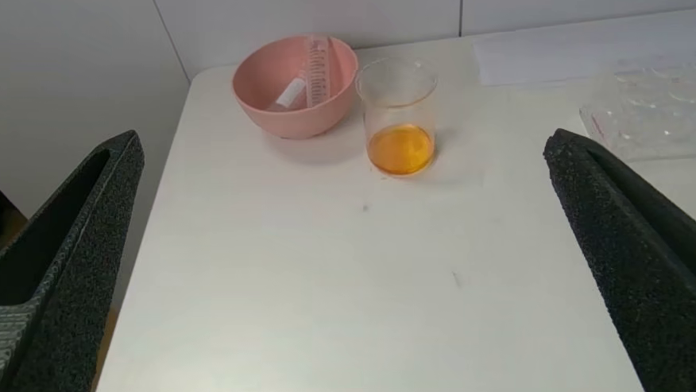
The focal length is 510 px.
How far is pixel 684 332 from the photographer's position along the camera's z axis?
0.081 meters

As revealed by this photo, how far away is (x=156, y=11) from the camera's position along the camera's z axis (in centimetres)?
65.1

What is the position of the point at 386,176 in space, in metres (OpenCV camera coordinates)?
(0.040, -0.022, 0.563)

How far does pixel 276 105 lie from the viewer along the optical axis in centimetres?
63.4

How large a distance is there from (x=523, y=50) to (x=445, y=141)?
183 millimetres

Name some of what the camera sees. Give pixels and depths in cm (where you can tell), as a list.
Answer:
- clear tube [317,70]
- beaker [400,118]
- pink bowl [280,119]: 55.4 cm

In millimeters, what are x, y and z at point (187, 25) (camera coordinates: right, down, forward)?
(-220, -234, 674)

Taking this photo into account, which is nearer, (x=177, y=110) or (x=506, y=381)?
(x=506, y=381)

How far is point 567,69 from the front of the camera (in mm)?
627

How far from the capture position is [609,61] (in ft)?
2.049

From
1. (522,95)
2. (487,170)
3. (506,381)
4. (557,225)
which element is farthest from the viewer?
(522,95)

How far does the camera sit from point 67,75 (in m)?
0.720

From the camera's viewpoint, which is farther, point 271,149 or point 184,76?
point 184,76

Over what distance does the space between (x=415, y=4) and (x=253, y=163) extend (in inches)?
11.74

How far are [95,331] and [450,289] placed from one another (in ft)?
1.352

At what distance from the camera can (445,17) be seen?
26.86 inches

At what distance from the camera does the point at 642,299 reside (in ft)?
0.299

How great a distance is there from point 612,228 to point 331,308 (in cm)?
39.5
